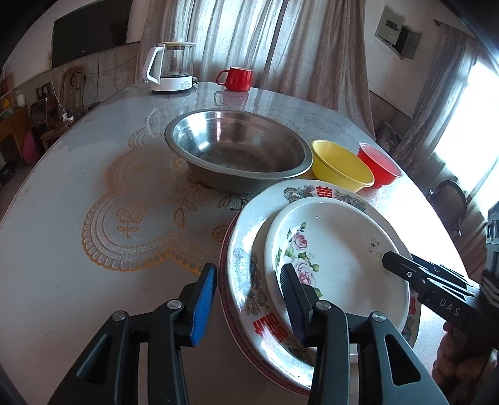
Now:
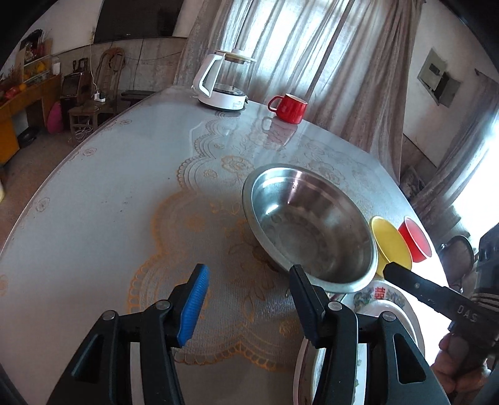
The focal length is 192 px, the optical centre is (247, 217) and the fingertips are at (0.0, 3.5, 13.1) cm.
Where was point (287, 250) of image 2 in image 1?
[218, 165]
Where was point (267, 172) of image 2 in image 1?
[189, 116]
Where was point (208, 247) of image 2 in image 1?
[149, 180]
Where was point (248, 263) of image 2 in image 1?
[182, 186]
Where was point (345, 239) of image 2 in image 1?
[274, 147]
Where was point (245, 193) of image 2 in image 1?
[166, 129]
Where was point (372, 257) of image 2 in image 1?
[304, 156]
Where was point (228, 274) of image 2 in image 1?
[162, 196]
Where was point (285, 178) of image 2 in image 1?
[209, 120]
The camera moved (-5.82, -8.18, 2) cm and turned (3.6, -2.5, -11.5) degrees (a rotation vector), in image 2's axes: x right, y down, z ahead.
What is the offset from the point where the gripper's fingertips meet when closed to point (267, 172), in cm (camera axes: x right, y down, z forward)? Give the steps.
Same point in image 1: (189, 116)
Lens distortion: too large to triangulate
Depth ≈ 21.3 cm
Right of the camera = (x - centre x) × depth / focal length = (267 - 247) × 21.3 / 192 = 2.2 cm
Down from the camera = (y - centre y) × depth / focal length = (172 - 217) × 21.3 / 192 = -5.0 cm
From the fingertips = (right, down, depth) - fingertips = (2.2, -5.0, 21.3) - (0.0, 3.5, 13.1) = (2.2, -8.5, 8.2) cm
Between the fingers? no
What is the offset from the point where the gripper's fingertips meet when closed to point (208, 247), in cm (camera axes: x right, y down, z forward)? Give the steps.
Same point in image 1: (149, 180)
Lens distortion: too large to triangulate
Depth ≈ 18.8 cm
Right of the camera = (x - centre x) × depth / focal length = (208 - 247) × 18.8 / 192 = -3.8 cm
Down from the camera = (y - centre y) × depth / focal length = (247 - 217) × 18.8 / 192 = 2.9 cm
From the fingertips = (right, down, depth) - fingertips = (-3.8, 2.9, 18.8) - (0.0, 3.5, 13.1) = (-3.8, -0.6, 5.7) cm
Between the fingers? no
